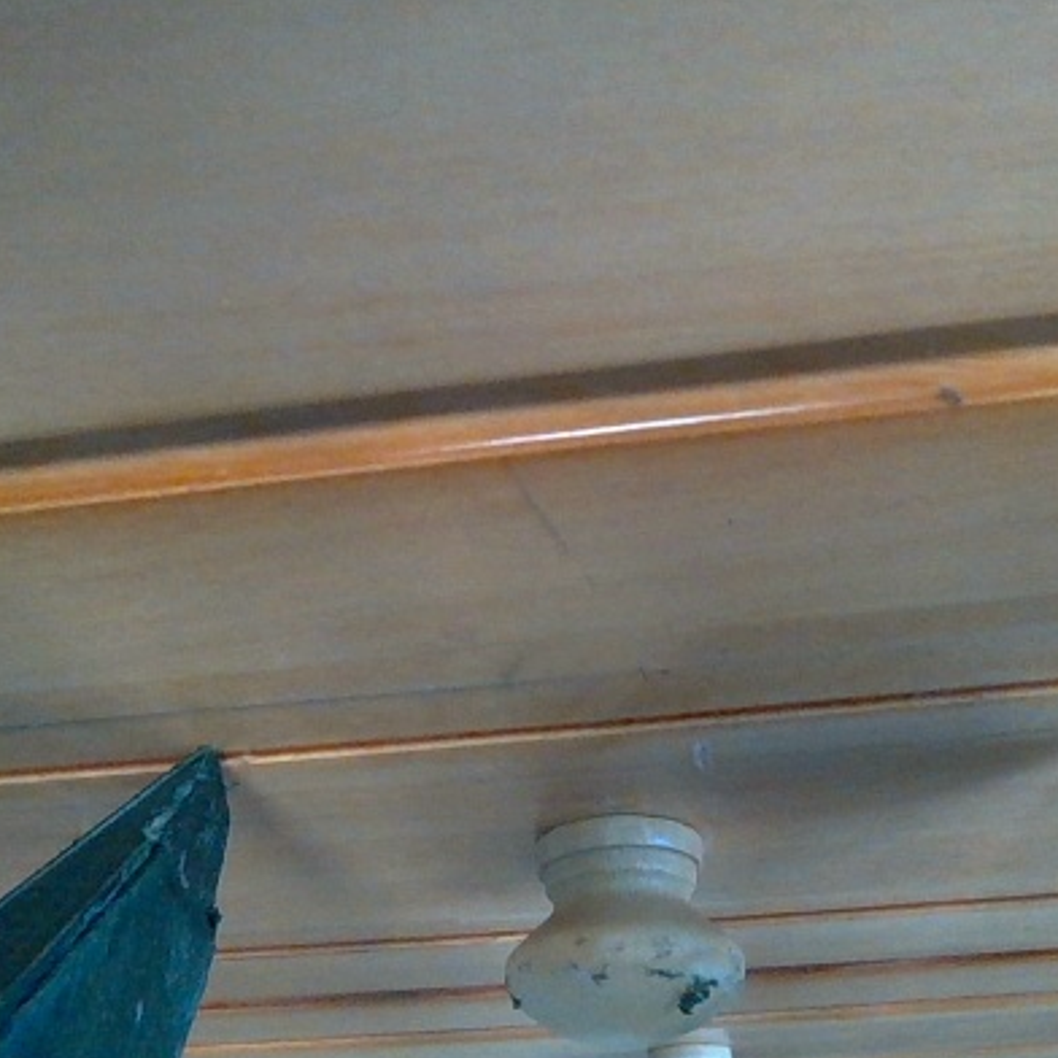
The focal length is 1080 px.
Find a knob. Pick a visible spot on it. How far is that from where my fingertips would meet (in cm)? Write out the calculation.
Where the fingertips would meet: at (637, 767), depth ~ 10.0 cm
Knob: at (619, 927), depth ~ 10.4 cm
Forward = object depth - fingertip depth = 10.4 - 10.0 = 0.4 cm
Right of the fingertips ~ -0.1 cm
Down from the fingertips ~ 1.6 cm
Total distance = sqrt(forward**2 + right**2 + down**2) = sqrt(0.4**2 + (-0.1)**2 + 1.6**2) = 1.7 cm
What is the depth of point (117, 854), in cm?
7.8
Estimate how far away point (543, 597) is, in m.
0.077
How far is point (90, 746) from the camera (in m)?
0.096
